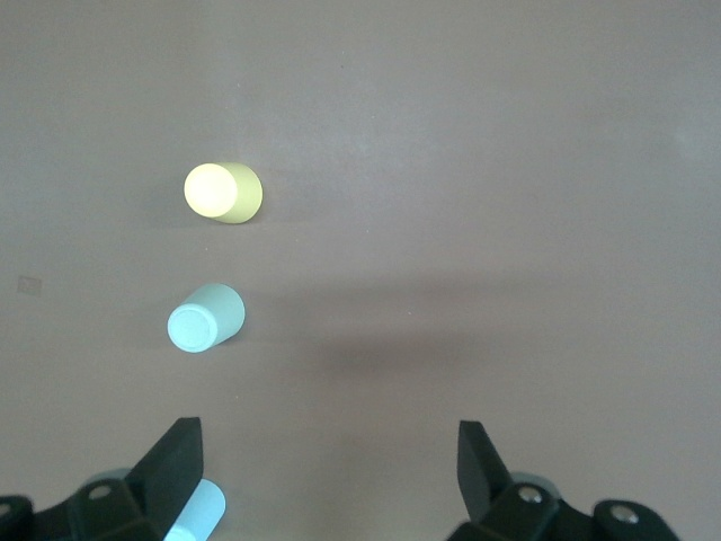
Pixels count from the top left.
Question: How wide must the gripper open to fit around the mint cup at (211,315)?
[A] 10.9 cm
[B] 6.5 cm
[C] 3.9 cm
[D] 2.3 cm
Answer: [B]

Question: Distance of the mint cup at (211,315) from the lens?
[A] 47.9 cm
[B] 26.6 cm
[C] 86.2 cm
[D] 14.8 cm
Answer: [A]

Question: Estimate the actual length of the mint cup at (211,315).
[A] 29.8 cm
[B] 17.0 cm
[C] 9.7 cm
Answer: [C]

